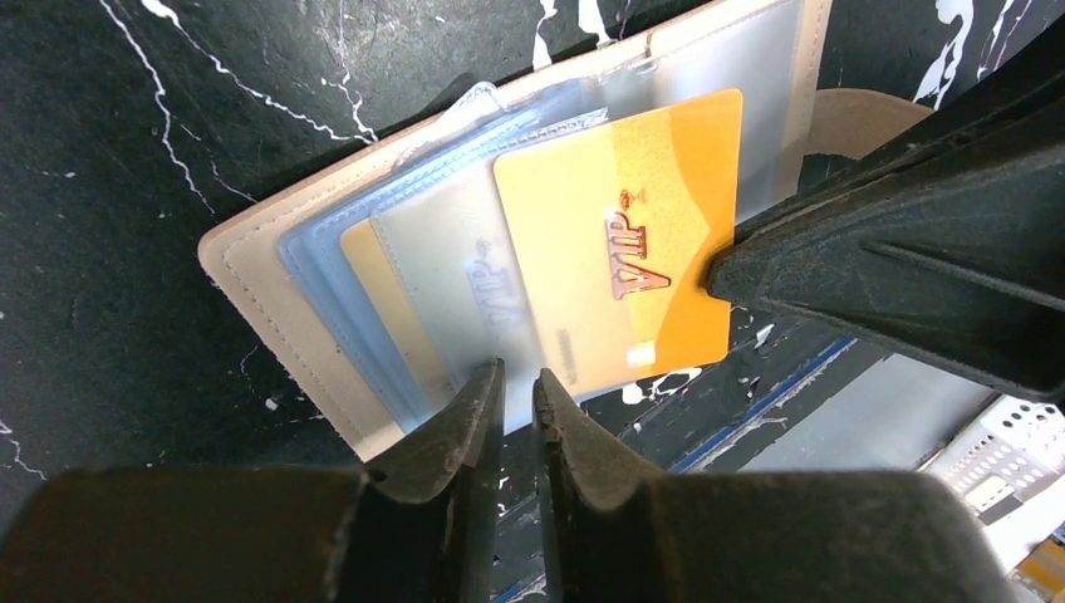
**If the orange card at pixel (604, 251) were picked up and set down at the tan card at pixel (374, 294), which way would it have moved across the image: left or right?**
left

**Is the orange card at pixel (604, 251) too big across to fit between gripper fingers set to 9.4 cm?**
no

